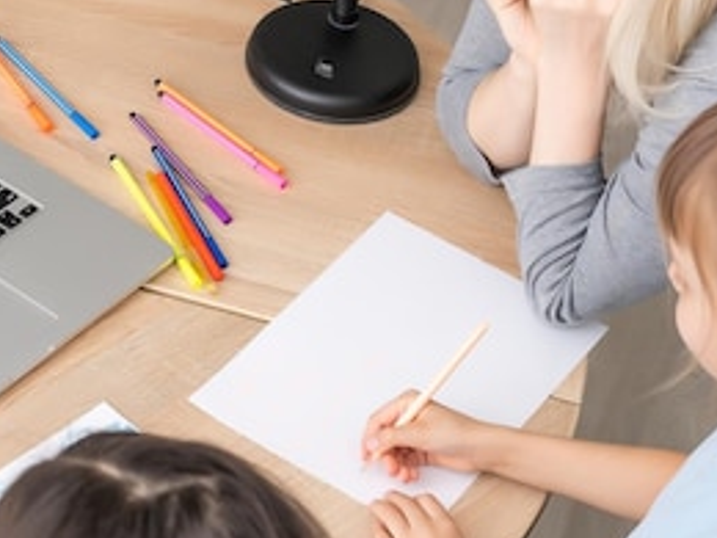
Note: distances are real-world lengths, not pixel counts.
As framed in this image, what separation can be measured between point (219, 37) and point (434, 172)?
25 centimetres

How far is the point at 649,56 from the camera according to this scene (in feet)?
4.75

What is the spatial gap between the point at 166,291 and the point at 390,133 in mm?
290

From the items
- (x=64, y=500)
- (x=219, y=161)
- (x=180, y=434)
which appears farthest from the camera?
(x=219, y=161)

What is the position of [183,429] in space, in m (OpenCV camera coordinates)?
(-0.13, 0.12, 1.34)

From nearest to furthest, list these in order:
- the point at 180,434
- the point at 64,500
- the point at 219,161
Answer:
the point at 64,500, the point at 180,434, the point at 219,161

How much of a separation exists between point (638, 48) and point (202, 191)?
1.21 feet

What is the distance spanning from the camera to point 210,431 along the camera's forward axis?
1.34m

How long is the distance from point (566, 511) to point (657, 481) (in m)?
0.89

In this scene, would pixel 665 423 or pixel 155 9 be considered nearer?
pixel 155 9

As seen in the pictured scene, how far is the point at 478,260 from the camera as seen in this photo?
153cm

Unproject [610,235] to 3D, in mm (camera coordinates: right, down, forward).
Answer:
(193, -25, 1431)

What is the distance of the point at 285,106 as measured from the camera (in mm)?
1626

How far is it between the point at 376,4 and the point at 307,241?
0.34 metres

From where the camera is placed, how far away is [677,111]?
1.43 meters

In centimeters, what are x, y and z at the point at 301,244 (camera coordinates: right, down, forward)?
(-5, -2, 150)

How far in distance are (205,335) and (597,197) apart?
1.12ft

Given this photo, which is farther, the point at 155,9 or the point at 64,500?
the point at 155,9

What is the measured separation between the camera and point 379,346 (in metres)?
1.43

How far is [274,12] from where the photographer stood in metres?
1.69

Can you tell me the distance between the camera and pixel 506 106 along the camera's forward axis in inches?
60.6

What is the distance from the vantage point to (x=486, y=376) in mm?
1441

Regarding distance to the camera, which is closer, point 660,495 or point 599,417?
point 660,495
